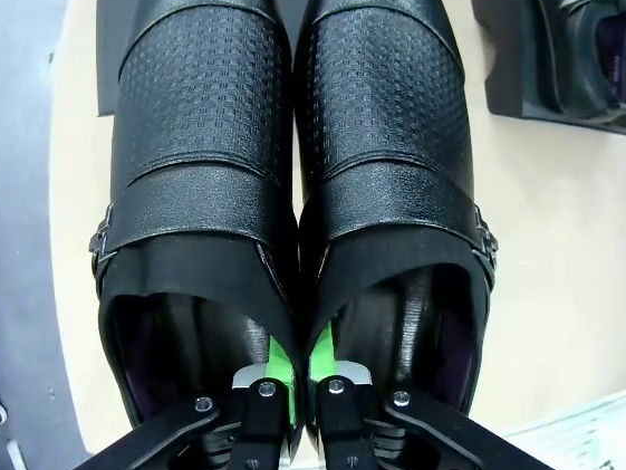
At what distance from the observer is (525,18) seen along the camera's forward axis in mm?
330

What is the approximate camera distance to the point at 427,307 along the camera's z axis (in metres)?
0.145

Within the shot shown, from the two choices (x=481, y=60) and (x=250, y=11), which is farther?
(x=481, y=60)

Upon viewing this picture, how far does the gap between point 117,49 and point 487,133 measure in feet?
1.276

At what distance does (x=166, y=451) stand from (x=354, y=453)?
0.154ft

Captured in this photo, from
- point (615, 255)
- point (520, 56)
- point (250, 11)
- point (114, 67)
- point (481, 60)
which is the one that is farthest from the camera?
point (615, 255)

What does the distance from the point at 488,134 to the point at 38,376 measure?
1.584 m

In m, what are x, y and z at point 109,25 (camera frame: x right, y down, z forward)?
(-0.177, -0.184, 0.289)

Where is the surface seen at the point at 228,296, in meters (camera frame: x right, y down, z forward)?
(-0.024, 0.017, 0.111)

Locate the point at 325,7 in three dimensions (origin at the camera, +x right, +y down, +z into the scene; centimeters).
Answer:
(0.6, -10.1, 16.1)

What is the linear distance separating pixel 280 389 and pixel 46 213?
1396mm

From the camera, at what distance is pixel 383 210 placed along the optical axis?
0.411 feet

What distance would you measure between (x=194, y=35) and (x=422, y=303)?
0.443 feet

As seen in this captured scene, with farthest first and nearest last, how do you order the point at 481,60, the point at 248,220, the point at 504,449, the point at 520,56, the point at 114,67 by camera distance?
the point at 481,60 > the point at 520,56 > the point at 114,67 > the point at 248,220 > the point at 504,449

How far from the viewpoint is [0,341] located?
1.166 m

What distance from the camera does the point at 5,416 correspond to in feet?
3.755

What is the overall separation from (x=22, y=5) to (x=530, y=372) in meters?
1.868

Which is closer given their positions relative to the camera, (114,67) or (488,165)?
(114,67)

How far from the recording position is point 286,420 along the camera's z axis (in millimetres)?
99

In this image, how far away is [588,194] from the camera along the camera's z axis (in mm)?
445

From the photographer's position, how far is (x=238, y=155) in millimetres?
133

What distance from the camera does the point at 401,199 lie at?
12.6cm

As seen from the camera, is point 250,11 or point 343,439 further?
point 250,11
